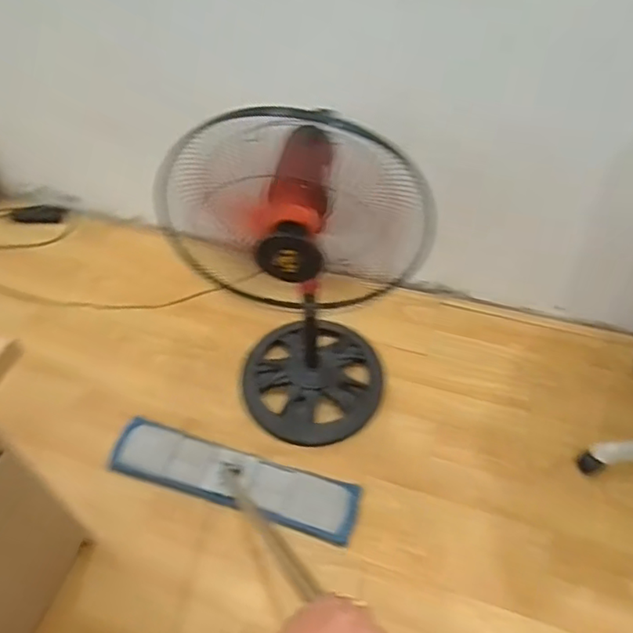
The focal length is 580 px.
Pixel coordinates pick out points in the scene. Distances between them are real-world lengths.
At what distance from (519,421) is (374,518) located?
1.485 ft

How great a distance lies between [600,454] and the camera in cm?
135.0

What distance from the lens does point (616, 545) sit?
124.8 centimetres

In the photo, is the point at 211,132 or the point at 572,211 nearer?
the point at 211,132

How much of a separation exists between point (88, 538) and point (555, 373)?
3.949ft

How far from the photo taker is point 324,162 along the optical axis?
101.3cm

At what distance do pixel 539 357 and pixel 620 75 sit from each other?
716 millimetres

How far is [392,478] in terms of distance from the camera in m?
1.386

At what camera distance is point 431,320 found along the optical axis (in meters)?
1.701

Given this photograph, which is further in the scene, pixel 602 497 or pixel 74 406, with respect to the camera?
pixel 74 406

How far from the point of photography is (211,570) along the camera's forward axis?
126.3 cm

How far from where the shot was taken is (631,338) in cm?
156.1

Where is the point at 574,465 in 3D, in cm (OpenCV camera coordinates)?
(61.5, 35.5, 138.6)

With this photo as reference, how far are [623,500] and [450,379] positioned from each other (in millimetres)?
488

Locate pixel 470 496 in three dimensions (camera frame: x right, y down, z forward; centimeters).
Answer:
(35.8, 41.9, 135.5)

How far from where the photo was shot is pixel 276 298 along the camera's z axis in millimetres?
1244

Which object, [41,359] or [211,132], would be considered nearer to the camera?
[211,132]

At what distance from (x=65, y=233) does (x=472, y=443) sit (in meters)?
1.408

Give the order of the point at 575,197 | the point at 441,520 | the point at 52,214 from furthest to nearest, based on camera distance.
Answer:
the point at 52,214, the point at 575,197, the point at 441,520

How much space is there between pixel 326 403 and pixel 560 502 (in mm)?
586

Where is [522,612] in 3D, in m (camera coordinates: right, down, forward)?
(0.426, 0.610, 1.200)

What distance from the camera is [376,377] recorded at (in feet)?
5.044

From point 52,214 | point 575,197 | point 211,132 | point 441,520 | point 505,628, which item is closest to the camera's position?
point 211,132
